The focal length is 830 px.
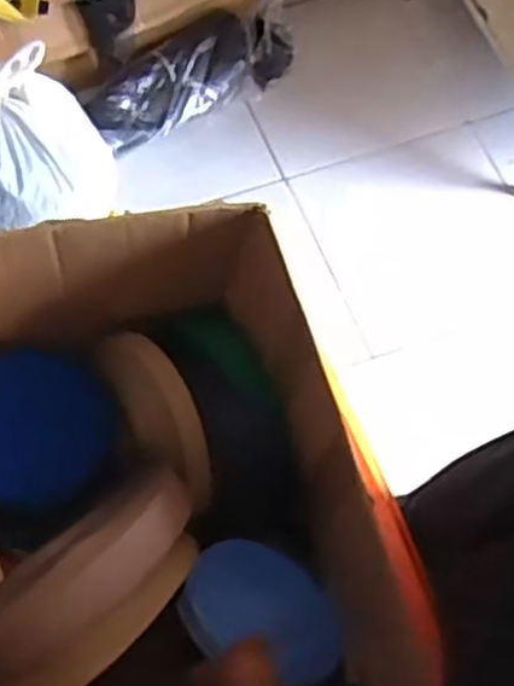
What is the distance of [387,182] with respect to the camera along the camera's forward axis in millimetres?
1633

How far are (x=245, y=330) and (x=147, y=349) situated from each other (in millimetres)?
105

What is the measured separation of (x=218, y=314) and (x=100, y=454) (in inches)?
7.62

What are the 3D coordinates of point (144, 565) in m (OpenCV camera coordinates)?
(-0.090, 0.178, 0.650)

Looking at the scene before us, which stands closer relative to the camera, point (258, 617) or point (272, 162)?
point (258, 617)

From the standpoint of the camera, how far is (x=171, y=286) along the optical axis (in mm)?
780

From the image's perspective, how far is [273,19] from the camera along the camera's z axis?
1679mm

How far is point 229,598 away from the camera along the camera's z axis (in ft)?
2.35

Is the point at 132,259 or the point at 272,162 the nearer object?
the point at 132,259

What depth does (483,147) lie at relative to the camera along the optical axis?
1.68m

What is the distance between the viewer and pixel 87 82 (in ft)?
5.00

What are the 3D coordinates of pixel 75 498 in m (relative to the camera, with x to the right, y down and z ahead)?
(-0.182, 0.155, 0.812)

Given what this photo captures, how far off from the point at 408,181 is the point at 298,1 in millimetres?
438

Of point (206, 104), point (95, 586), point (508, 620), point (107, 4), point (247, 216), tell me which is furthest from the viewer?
point (206, 104)

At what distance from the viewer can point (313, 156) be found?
1631 millimetres

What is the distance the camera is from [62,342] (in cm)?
85.8

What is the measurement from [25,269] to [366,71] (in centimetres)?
119.9

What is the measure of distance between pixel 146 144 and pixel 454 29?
0.71 meters

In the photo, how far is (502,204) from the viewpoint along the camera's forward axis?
1.66 metres

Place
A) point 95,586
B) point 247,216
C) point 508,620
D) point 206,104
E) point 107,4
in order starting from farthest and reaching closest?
point 206,104, point 107,4, point 247,216, point 95,586, point 508,620

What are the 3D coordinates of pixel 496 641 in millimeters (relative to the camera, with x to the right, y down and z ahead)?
(137, 173, 489)

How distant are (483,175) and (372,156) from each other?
0.701 feet

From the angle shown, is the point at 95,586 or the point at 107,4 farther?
the point at 107,4
